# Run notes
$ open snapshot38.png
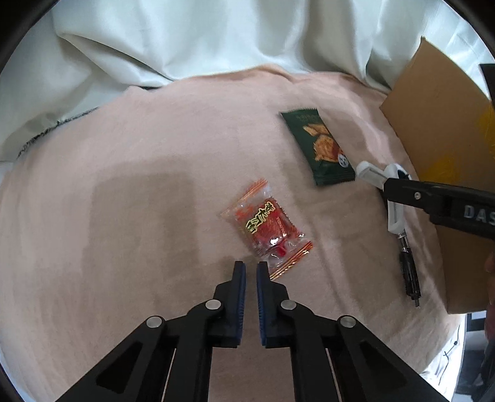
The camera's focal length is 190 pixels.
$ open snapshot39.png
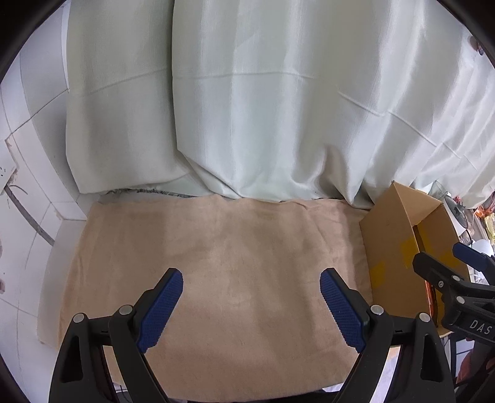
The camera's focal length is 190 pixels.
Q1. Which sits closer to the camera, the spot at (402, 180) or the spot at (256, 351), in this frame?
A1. Looking at the spot at (402, 180) and the spot at (256, 351), what sits nearer the lens is the spot at (256, 351).

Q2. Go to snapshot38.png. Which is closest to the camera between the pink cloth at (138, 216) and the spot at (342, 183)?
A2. Comparing how far the pink cloth at (138, 216) and the spot at (342, 183) are from the camera, the nearer is the pink cloth at (138, 216).

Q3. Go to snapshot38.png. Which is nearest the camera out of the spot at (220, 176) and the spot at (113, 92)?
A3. Weighing the spot at (220, 176) against the spot at (113, 92) for camera distance, the nearer is the spot at (220, 176).

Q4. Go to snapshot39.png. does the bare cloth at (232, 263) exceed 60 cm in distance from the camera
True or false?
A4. False

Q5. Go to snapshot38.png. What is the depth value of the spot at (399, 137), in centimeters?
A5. The z-distance from the camera to the spot at (399, 137) is 21.1 cm.

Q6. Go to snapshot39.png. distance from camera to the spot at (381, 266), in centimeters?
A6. The camera depth at the spot at (381, 266) is 33.3 cm.

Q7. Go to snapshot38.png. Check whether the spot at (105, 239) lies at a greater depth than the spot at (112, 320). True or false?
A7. True

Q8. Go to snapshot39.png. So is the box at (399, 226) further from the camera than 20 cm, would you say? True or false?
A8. True

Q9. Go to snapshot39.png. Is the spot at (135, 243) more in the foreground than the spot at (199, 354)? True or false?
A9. False

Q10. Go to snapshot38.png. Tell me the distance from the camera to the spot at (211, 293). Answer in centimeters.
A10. In camera coordinates, the spot at (211, 293) has a depth of 12.8 cm.

